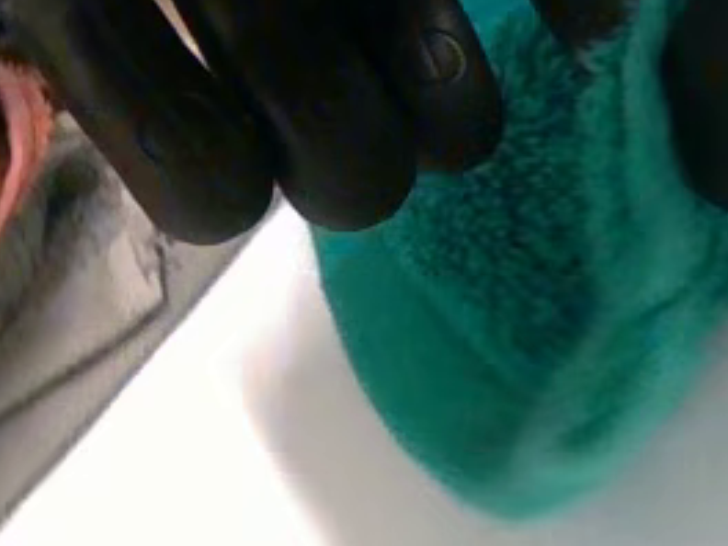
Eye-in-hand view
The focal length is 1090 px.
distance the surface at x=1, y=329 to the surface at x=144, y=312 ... 30mm.
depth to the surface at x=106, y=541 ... 182mm.
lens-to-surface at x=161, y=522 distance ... 177mm.
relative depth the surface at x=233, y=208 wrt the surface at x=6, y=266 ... -98mm.
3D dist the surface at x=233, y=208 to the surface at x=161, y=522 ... 77mm.
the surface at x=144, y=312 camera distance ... 208mm.
